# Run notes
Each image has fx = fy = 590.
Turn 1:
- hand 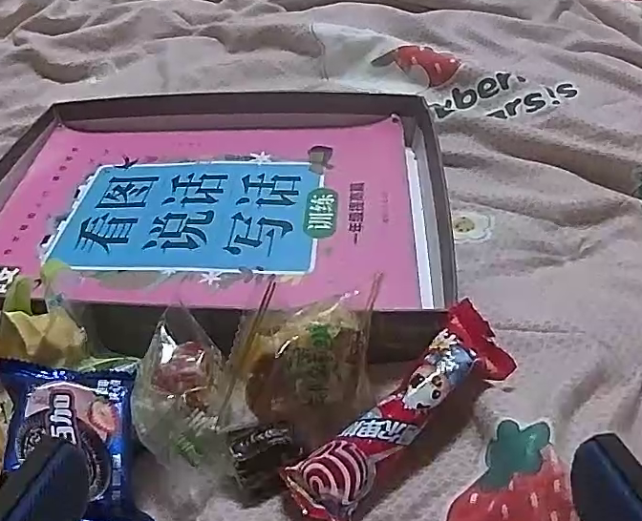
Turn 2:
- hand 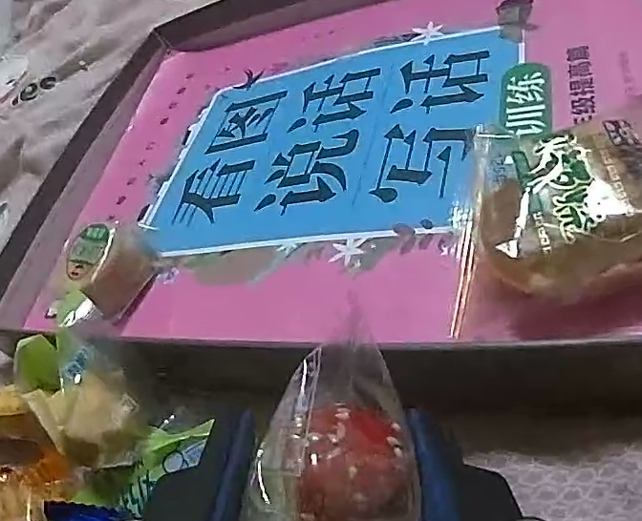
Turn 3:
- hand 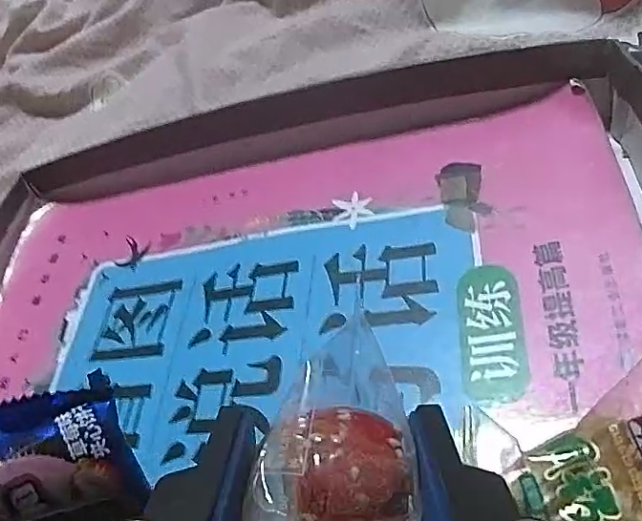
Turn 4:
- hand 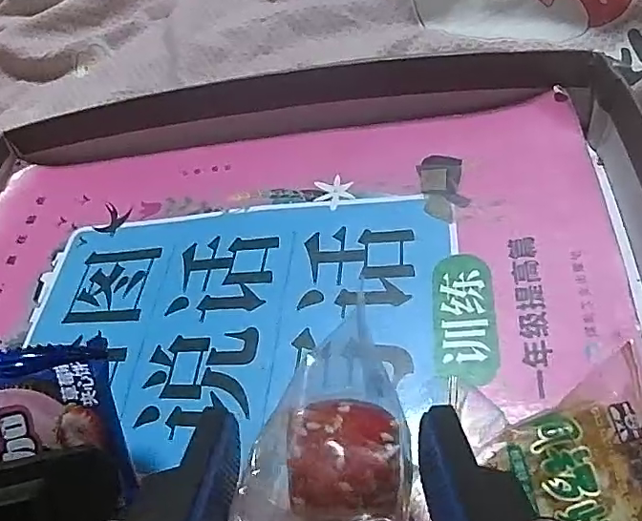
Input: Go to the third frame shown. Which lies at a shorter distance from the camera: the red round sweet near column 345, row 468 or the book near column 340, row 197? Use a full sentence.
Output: Of the red round sweet near column 345, row 468 and the book near column 340, row 197, the lower depth value goes to the red round sweet.
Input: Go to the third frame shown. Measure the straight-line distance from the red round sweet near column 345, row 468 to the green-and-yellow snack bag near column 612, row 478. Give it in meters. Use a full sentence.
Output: The red round sweet near column 345, row 468 and the green-and-yellow snack bag near column 612, row 478 are 0.055 metres apart.
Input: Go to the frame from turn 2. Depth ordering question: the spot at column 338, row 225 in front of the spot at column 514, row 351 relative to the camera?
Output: no
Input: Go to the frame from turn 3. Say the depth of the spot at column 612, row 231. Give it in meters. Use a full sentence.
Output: The distance between the camera and the spot at column 612, row 231 comes out to 0.175 metres.
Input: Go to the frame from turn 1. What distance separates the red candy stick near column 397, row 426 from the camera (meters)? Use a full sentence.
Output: From where the picture was taken, the red candy stick near column 397, row 426 is about 0.216 metres away.
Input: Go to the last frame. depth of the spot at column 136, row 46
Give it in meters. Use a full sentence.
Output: The spot at column 136, row 46 sits 0.363 metres from the camera.
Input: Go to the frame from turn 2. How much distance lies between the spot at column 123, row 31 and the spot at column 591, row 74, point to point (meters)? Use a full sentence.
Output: The distance of the spot at column 123, row 31 from the spot at column 591, row 74 is about 0.378 metres.
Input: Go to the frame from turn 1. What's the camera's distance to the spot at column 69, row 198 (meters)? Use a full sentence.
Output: The z-distance from the camera to the spot at column 69, row 198 is 0.385 metres.
